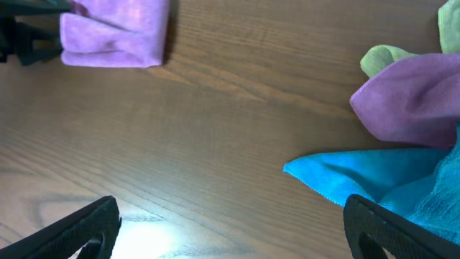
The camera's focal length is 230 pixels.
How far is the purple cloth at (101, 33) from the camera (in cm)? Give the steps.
True size ≈ 14.7 cm
Opposite edges: (60, 33), (165, 33)
Size in pixels = 165 - 60 = 105 px
Depth = focal length × true size / size in pixels = 230 × 14.7 / 105 = 32.2 cm
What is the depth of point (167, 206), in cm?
29.0
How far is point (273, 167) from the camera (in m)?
0.29
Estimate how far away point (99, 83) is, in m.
0.34
